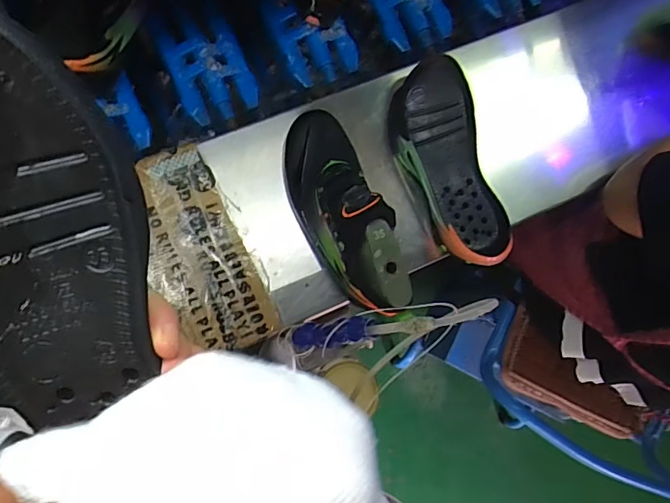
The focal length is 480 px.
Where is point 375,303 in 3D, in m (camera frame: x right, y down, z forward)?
(0.041, 0.052, 0.486)

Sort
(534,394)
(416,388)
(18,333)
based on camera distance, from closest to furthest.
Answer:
(18,333)
(534,394)
(416,388)

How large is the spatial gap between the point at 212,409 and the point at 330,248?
1.160 feet

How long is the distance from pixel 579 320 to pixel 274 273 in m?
0.456

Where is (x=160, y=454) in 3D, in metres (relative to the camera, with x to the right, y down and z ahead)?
(-0.060, 0.069, 0.165)

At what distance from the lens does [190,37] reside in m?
0.604

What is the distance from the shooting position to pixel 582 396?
35.74 inches

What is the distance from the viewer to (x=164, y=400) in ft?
0.561

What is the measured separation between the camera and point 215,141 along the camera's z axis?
1.842 ft

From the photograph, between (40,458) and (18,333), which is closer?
(40,458)

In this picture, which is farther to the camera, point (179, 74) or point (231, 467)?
point (179, 74)

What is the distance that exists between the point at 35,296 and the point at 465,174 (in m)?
0.490

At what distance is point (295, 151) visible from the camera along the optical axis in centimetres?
53.5

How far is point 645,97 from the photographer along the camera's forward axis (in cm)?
67.6

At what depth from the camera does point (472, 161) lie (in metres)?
0.583

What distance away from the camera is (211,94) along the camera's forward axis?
593mm

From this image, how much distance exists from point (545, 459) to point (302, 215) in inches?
47.17

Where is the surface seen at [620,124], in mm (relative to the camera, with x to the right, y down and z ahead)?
(442, -197, 747)

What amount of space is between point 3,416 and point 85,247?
0.223ft

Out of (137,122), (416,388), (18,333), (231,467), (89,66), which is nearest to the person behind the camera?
(231,467)

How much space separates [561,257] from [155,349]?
0.684 metres

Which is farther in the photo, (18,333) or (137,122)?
(137,122)

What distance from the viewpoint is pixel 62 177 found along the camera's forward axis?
17.9 cm
